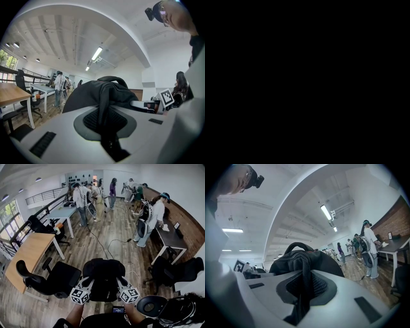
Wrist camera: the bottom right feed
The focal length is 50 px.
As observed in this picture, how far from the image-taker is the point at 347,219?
3.11 metres

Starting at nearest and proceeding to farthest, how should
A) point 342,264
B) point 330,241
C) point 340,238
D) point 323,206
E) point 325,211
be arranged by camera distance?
point 323,206
point 325,211
point 342,264
point 340,238
point 330,241

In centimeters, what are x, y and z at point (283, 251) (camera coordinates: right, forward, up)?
(-379.2, 704.1, -86.7)

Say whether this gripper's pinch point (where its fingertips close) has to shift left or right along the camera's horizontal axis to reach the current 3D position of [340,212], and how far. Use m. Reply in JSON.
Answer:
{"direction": "right", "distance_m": 1.697}

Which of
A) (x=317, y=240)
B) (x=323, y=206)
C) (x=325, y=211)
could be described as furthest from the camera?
(x=317, y=240)

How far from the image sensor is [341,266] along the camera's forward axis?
8.575ft

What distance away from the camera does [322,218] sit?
318.0 cm

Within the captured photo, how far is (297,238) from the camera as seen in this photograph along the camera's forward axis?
5.62m

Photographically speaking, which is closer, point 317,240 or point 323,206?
point 323,206

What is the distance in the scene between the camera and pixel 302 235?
5.51 m

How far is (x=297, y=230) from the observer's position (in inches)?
160.73

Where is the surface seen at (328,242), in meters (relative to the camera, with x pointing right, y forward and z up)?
(2.763, 6.062, 0.488)

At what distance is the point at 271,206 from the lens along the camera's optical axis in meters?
1.43

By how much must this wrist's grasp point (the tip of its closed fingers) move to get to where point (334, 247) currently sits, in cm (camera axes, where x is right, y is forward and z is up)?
(343.9, 556.4, -16.6)

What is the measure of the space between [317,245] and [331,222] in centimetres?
454.4

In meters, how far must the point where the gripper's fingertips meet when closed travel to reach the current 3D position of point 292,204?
1.09

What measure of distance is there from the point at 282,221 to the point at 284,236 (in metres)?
3.74

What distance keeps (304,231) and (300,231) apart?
436mm

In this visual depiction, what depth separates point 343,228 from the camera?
15.461 ft

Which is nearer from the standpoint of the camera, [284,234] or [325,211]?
[325,211]

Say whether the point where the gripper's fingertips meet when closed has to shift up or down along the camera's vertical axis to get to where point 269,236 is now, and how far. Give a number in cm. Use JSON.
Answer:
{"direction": "up", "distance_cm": 36.0}

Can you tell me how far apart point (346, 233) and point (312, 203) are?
4.96 metres

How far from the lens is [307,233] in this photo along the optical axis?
5.17 m

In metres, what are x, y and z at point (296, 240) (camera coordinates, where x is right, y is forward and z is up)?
(-1.375, 5.958, 0.706)

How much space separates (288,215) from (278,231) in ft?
6.60

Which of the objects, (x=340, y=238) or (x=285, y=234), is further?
(x=340, y=238)

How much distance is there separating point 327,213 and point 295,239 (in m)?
4.22
